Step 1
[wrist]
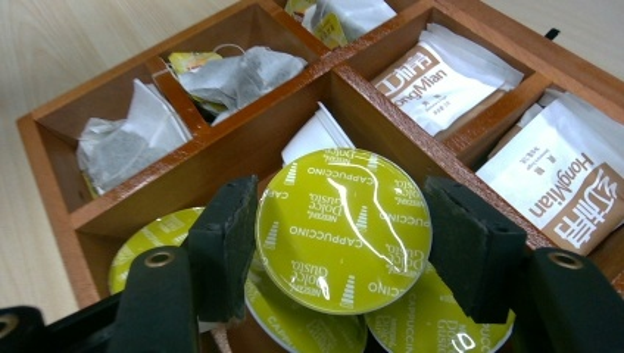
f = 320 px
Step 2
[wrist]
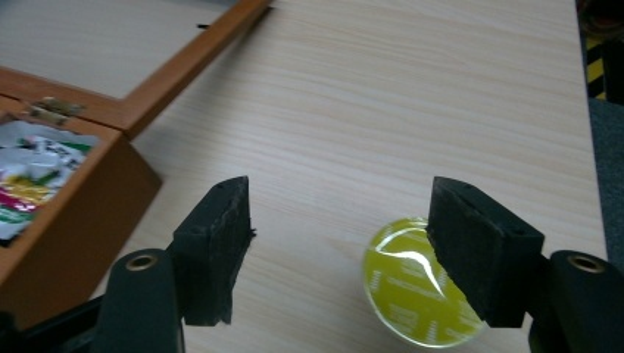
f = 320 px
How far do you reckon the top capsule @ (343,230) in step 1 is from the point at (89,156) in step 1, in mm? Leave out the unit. 136
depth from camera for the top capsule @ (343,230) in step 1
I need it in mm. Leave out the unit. 82
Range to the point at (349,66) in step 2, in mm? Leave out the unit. 245
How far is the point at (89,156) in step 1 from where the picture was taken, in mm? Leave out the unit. 152
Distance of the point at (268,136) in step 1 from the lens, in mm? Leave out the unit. 144
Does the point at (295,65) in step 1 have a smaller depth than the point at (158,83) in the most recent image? yep
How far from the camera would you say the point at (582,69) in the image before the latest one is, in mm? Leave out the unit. 133
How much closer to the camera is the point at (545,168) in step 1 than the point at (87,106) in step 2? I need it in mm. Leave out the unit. 43
